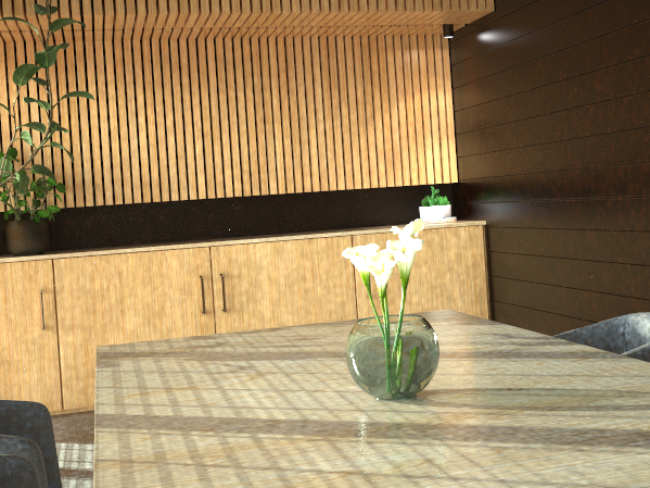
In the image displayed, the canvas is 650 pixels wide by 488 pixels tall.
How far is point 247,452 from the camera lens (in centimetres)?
249

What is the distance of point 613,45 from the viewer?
621 centimetres

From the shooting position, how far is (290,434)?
265 centimetres

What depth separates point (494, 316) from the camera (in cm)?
860

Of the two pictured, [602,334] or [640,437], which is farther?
[602,334]

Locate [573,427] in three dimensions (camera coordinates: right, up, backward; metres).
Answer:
(0.64, -0.47, -2.46)

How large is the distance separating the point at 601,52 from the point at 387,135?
2952mm

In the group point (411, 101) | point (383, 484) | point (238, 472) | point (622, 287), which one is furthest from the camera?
point (411, 101)

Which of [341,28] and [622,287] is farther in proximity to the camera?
[341,28]

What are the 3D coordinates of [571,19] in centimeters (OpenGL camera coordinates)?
(177, 161, -674)

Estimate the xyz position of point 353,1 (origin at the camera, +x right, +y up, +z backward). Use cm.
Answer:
(23, 197, -773)

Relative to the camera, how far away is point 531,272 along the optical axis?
776cm

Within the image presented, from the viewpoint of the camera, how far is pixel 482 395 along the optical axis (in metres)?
2.94

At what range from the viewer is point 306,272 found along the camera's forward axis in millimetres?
8253

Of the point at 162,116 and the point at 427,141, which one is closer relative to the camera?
the point at 162,116

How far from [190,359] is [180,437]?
1.40m

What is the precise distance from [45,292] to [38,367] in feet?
1.93

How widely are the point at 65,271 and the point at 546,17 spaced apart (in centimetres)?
425

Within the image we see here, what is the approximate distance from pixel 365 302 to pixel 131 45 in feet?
10.2

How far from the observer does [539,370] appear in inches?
128

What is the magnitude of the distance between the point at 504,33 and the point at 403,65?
4.60ft

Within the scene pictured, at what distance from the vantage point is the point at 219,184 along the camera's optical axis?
28.5 feet

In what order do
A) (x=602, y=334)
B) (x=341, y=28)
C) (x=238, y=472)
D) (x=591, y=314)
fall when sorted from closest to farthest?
1. (x=238, y=472)
2. (x=602, y=334)
3. (x=591, y=314)
4. (x=341, y=28)
